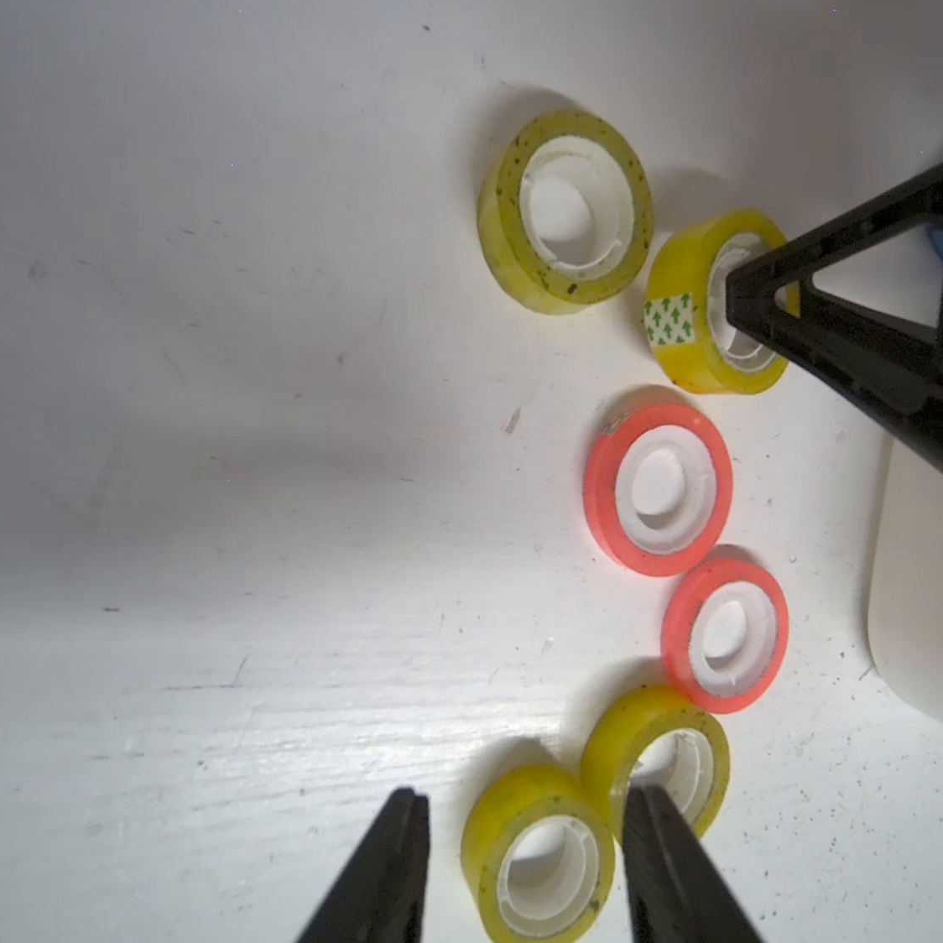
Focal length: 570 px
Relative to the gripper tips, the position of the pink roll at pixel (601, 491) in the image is higher.
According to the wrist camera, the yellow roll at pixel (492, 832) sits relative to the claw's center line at 7 cm down.
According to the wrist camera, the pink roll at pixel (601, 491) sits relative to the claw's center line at 1 cm up.
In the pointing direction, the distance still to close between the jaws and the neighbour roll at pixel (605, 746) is 6 cm.
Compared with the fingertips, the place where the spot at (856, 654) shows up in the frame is higher.
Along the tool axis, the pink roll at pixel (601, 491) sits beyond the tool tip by 9 cm.
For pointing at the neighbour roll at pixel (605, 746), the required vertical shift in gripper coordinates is down.
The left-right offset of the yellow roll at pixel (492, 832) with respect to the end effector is 1 cm left.
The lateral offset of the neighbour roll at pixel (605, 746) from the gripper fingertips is 2 cm right.
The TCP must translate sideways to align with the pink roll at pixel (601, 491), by 2 cm right.
